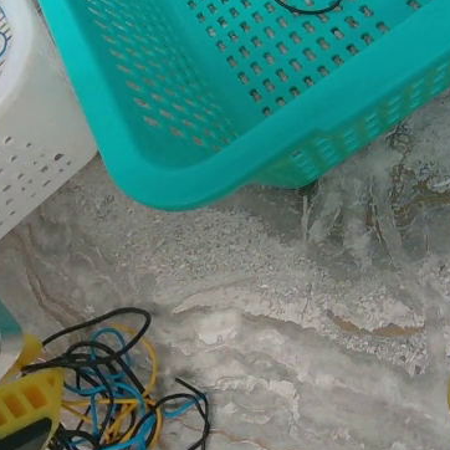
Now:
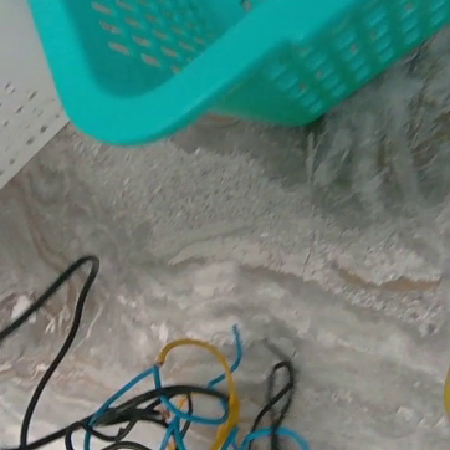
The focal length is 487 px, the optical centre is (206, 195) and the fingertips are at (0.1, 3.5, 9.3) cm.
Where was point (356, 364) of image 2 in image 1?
[352, 404]
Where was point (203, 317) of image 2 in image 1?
[207, 363]
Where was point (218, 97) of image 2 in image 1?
[252, 173]
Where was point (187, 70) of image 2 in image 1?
[229, 150]
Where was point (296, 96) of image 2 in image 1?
[300, 165]
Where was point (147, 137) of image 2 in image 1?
[188, 204]
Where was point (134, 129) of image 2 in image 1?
[178, 197]
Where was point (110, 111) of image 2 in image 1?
[154, 180]
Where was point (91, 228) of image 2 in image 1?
[93, 278]
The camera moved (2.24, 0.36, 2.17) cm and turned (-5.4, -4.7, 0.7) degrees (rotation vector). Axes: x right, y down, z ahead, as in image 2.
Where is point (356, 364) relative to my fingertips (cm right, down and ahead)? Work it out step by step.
Match in image 1: (352, 404)
Lens distortion: small
With the camera's turn undone = (352, 404) rotated by (5.4, 4.7, -0.7) degrees = (393, 355)
Shift in x = 393 - 356 = 37 px
Pixels from centre = 393 - 206 = 187 px
Depth = (focal length × move right - pixels from centre × move ahead) / shift = (487 × 2.24 - 187 × 2.17) / 37 = (1090.88 - 405.79) / 37 = 685.09 / 37 = 18.5 cm
Right of the camera = (x - centre x) × depth / focal length = (356 - 206) × 18.5 / 487 = 5.7 cm
Down from the camera = (y - centre y) × depth / focal length = (364 - 195) × 18.5 / 487 = 6.4 cm
From the fingertips = (right, down, depth) - fingertips = (5.7, 6.4, 18.5) - (0.1, 3.5, 9.3) = (5.6, 2.9, 9.2) cm
If I closed now, would that point be between the fingertips? no
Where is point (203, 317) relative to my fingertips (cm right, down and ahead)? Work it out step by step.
Match in image 1: (207, 363)
Lens distortion: small
With the camera's turn undone = (207, 363) rotated by (5.4, 4.7, -0.7) degrees = (248, 313)
Shift in x = 248 - 203 = 45 px
Pixels from centre = 248 - 206 = 42 px
Depth = (focal length × move right - pixels from centre × move ahead) / shift = (487 × 2.24 - 42 × 2.17) / 45 = (1090.88 - 91.14) / 45 = 999.74 / 45 = 22.2 cm
Right of the camera = (x - centre x) × depth / focal length = (203 - 206) × 22.2 / 487 = -0.1 cm
Down from the camera = (y - centre y) × depth / focal length = (317 - 195) × 22.2 / 487 = 5.6 cm
From the fingertips = (right, down, depth) - fingertips = (-0.1, 5.6, 22.2) - (0.1, 3.5, 9.3) = (-0.2, 2.1, 12.9) cm
If I closed now, would that point be between the fingertips? no
